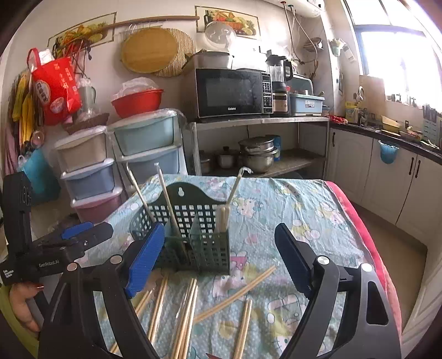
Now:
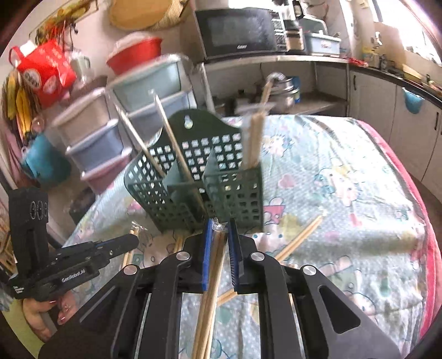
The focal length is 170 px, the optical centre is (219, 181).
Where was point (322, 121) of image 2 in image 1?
[292, 185]
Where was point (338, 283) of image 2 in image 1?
[285, 313]
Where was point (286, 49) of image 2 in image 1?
[272, 111]
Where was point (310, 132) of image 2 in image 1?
[279, 196]
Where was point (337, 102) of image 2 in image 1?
[315, 159]
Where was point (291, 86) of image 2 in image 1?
[271, 146]
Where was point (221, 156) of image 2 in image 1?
[202, 219]
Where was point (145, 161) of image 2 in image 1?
[144, 214]
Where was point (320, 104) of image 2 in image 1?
[298, 161]
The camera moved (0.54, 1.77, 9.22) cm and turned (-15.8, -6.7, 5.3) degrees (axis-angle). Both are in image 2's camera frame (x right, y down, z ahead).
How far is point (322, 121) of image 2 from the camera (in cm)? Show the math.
In image 1: (292, 185)
Lens distortion: too large to triangulate
Depth ≈ 43.1 cm
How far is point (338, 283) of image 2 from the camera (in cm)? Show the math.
In image 1: (285, 313)
Lens distortion: too large to triangulate
Depth ≈ 13.7 cm
